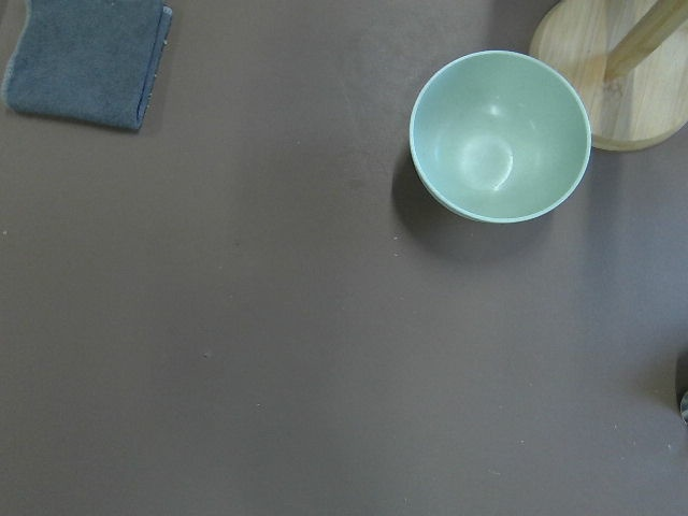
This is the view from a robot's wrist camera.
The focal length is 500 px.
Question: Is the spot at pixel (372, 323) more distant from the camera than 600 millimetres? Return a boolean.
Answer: False

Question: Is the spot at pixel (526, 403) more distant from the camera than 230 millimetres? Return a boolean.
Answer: True

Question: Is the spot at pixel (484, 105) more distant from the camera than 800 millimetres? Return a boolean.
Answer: False

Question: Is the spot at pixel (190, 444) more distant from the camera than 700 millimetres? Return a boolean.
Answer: False

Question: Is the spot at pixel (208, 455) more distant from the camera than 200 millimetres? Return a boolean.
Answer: True

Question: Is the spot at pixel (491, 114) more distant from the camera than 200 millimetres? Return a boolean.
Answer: True

